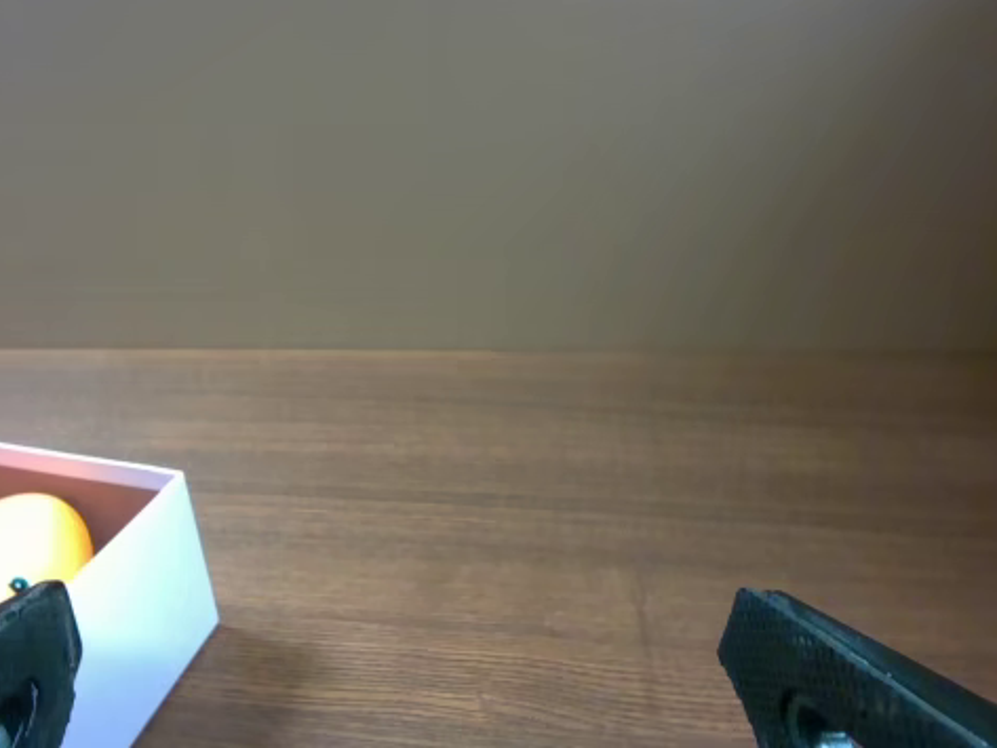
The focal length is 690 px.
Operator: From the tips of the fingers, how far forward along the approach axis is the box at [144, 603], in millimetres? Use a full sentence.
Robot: To be level with the box at [144, 603], the gripper must still advance 143 mm.
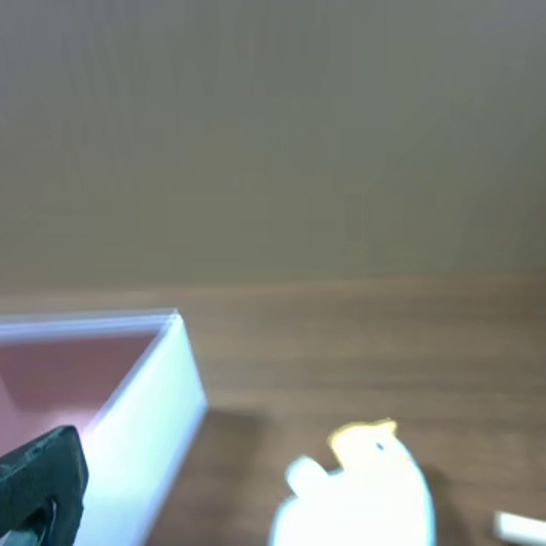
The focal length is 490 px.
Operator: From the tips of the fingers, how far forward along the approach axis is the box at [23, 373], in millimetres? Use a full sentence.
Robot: To be level with the box at [23, 373], the gripper must still advance 283 mm.
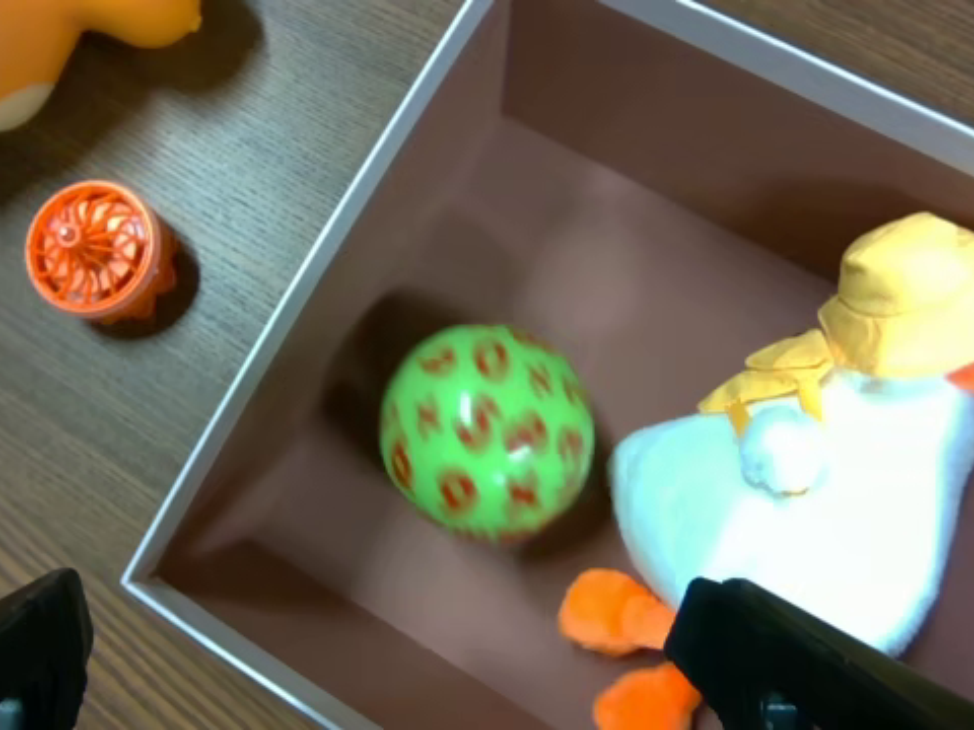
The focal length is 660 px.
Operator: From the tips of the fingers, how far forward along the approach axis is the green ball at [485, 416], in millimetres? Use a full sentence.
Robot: To be level with the green ball at [485, 416], the gripper must still advance 83 mm.
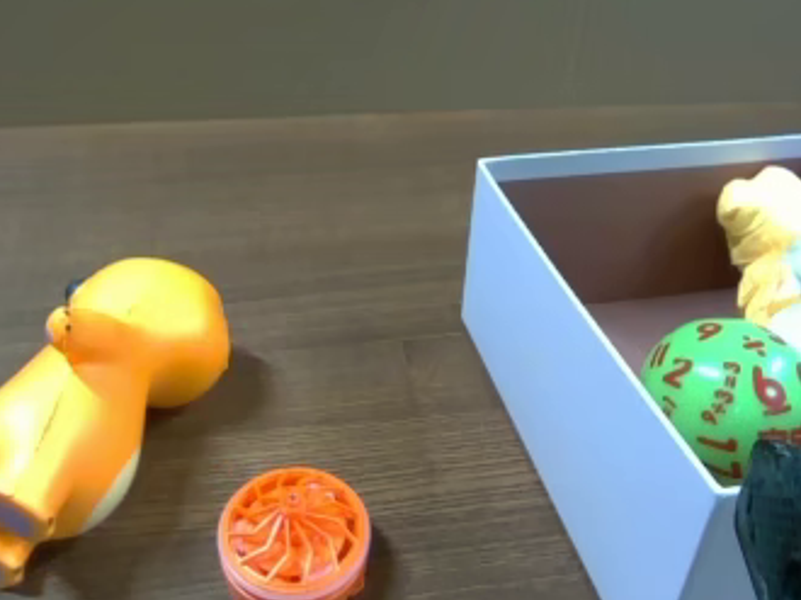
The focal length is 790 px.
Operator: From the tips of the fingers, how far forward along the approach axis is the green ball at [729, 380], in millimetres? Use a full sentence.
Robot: To be level with the green ball at [729, 380], the gripper must still advance 153 mm.
